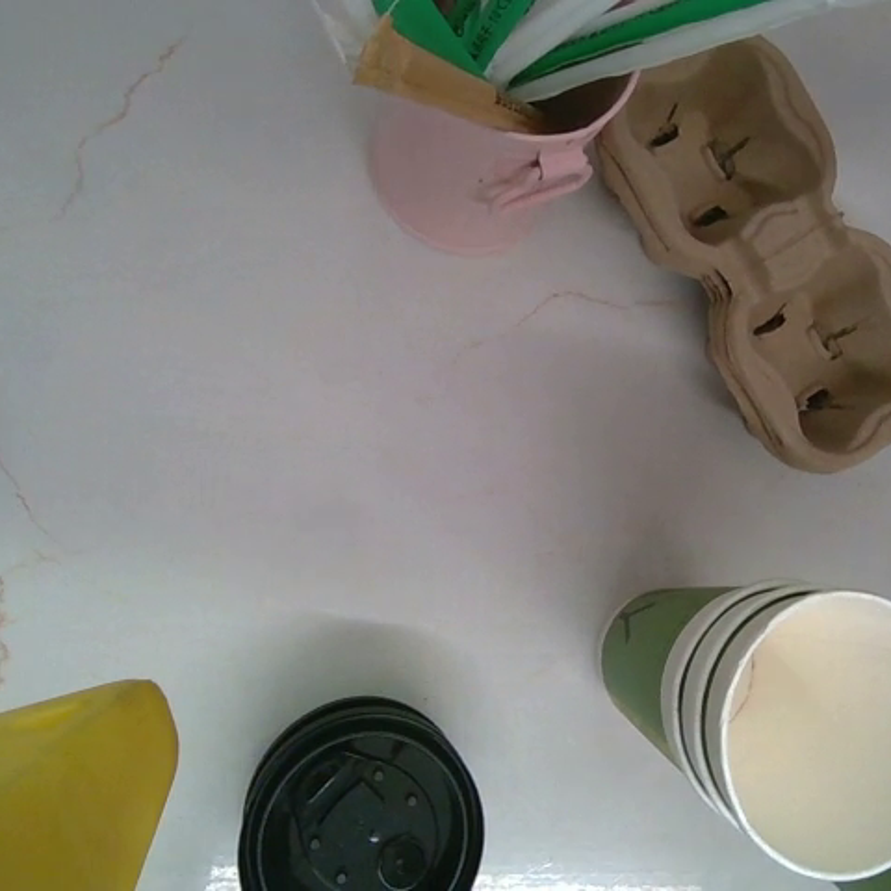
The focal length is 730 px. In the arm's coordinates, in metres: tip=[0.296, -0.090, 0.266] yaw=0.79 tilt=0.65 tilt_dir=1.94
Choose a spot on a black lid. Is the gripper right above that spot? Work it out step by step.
Black lid: at (364, 802)
Where the gripper would land: (375, 596)
Gap right in the image: about -0.006 m
Gap up in the image: about -0.079 m
Image right, in the arm's axes = (cos(yaw), sin(yaw)) = (cos(0.79), sin(0.79)) = (0.704, 0.710)
Image up, in the arm's axes = (-sin(yaw), cos(yaw)) = (-0.710, 0.704)
Move = gap right * image right + gap up * image up = -0.006 * (0.704, 0.710) + (-0.079) * (-0.710, 0.704) = (0.052, -0.060) m
Target = tip + move = (0.296, -0.090) + (0.052, -0.060) = (0.348, -0.150) m
Length of the move = sqrt(0.052^2 + (-0.060)^2) = 0.079 m
Lined up (within 0.02 m)? 0.079 >= 0.02, so no
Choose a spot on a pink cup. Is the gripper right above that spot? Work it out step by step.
Pink cup: at (463, 184)
Where the gripper would land: (375, 596)
Gap right in the image: about 0.026 m
Gap up in the image: about 0.164 m
Image right, in the arm's axes = (cos(yaw), sin(yaw)) = (cos(0.79), sin(0.79)) = (0.704, 0.710)
Image up, in the arm's axes = (-sin(yaw), cos(yaw)) = (-0.710, 0.704)
Move = gap right * image right + gap up * image up = 0.026 * (0.704, 0.710) + 0.164 * (-0.710, 0.704) = (-0.098, 0.134) m
Target = tip + move = (0.296, -0.090) + (-0.098, 0.134) = (0.198, 0.044) m
Length of the move = sqrt((-0.098)^2 + 0.134^2) = 0.166 m
Lined up (within 0.02 m)? 0.166 >= 0.02, so no
